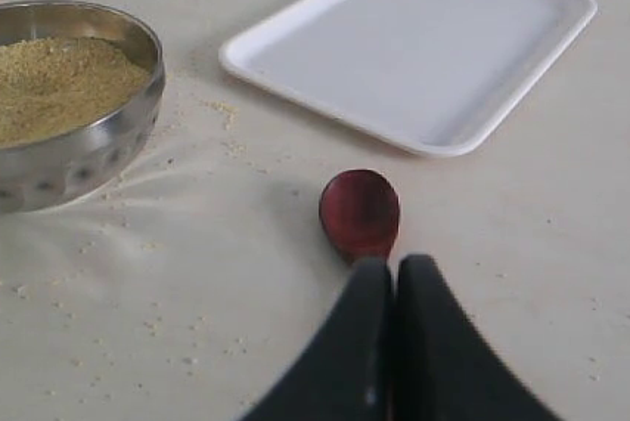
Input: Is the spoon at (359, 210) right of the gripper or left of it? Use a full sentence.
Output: Relative to my fingers, the spoon at (359, 210) is on my left.
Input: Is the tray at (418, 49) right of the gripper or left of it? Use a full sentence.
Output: Relative to my fingers, the tray at (418, 49) is on my right.
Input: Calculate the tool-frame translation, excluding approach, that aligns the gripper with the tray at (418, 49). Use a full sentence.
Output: The sideways and vertical offset from the gripper's axis to the tray at (418, 49) is 1.8 centimeters to the right and 7.0 centimeters down.
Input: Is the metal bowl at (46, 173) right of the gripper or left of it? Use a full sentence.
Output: Relative to my fingers, the metal bowl at (46, 173) is on my left.
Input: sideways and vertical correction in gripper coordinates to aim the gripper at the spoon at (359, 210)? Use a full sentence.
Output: Aligning the claw with the spoon at (359, 210) in the gripper's own frame takes 1.8 centimeters to the left and 10.5 centimeters down.
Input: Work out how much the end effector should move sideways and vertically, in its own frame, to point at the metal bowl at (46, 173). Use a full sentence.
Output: The in-plane displacement from the gripper axis to the metal bowl at (46, 173) amounts to 15.6 centimeters to the left and 6.8 centimeters down.
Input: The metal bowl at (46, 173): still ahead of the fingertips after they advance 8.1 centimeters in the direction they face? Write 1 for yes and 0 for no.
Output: 1
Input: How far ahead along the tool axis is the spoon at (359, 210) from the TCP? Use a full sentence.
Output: The fingertips would draw level with the spoon at (359, 210) after a forward move of 23.2 centimeters.
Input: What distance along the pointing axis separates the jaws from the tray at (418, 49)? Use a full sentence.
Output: In the pointing direction, the distance still to close between the jaws and the tray at (418, 49) is 41.4 centimeters.
